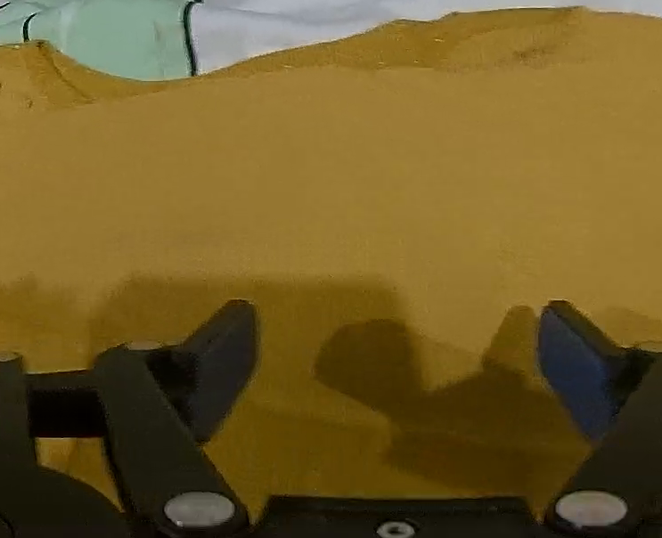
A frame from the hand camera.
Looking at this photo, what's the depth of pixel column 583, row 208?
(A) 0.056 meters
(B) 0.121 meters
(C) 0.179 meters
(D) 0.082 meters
(C) 0.179 meters
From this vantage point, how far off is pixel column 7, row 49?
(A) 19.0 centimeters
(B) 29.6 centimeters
(B) 29.6 centimeters
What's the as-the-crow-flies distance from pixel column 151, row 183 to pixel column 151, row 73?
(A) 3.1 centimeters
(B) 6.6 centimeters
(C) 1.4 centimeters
(B) 6.6 centimeters
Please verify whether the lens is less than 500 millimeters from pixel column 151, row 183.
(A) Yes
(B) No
(A) Yes
